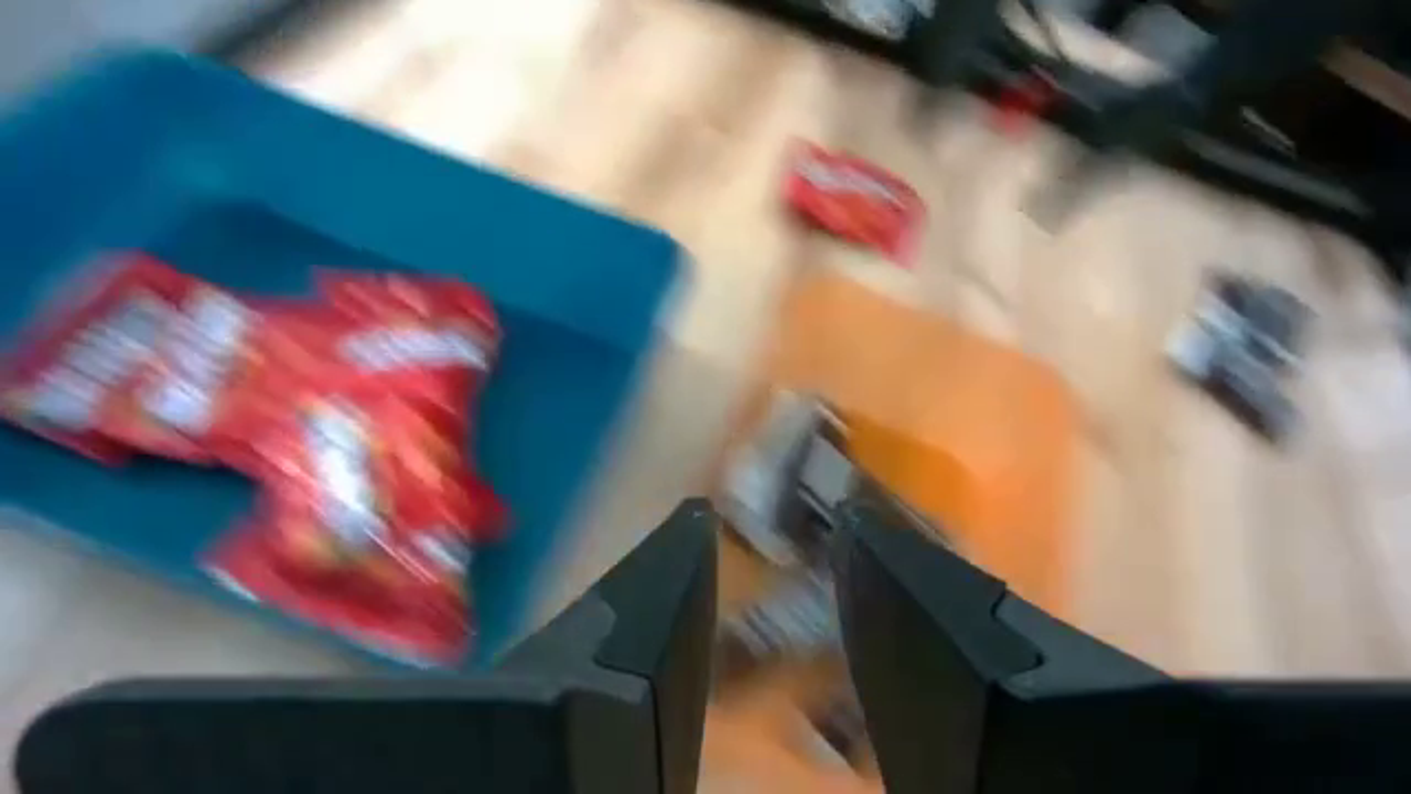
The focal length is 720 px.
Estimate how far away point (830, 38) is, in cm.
53.4
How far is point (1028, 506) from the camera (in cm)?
28.8
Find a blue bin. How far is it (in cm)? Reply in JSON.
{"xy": [168, 162], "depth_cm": 31.8}
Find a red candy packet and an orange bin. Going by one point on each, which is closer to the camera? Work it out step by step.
Red candy packet: at (80, 356), depth ≈ 26.5 cm
Orange bin: at (957, 409), depth ≈ 32.5 cm
Comparison: 26.5 < 32.5
Closer: red candy packet
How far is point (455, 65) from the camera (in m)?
0.433
